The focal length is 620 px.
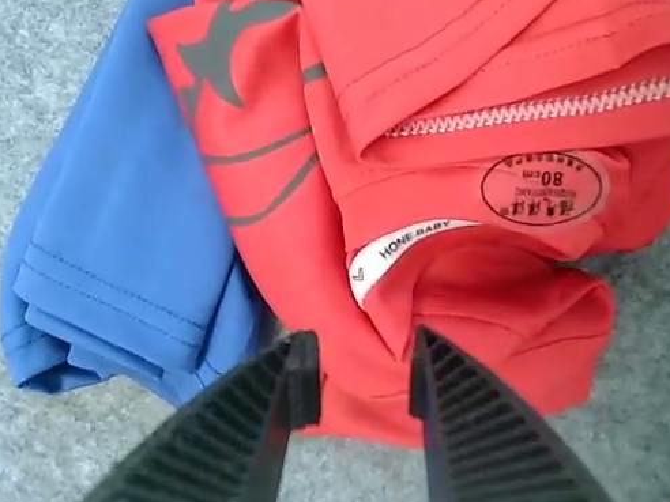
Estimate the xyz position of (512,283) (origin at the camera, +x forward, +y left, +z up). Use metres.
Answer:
(0.192, -0.056, -0.010)

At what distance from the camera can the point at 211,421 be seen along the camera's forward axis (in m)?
0.101

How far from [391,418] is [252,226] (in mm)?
77

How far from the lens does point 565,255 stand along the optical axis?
171 mm

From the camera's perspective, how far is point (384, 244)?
172mm

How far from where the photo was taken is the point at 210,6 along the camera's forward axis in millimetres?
165

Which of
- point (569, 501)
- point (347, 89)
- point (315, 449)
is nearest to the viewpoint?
point (569, 501)

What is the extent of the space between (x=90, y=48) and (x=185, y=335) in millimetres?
93

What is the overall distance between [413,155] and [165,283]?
0.081 m

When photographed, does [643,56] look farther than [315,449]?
No

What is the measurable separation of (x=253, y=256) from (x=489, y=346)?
0.242ft

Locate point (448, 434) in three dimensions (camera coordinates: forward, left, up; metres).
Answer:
(0.099, -0.018, -0.029)

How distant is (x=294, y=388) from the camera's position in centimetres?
11.8

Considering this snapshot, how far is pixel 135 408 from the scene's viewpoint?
0.690 ft

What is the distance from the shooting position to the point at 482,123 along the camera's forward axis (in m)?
0.160

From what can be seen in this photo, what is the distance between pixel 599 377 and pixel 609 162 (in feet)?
0.317

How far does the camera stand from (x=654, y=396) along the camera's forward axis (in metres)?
0.224

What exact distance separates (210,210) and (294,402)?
0.083m

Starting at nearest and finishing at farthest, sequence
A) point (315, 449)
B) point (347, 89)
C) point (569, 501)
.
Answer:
point (569, 501)
point (347, 89)
point (315, 449)

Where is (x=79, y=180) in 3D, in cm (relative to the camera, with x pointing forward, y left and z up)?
(17.8, 7.2, 2.0)

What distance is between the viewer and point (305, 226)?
0.172 m

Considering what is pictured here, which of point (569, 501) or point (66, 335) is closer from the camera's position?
point (569, 501)
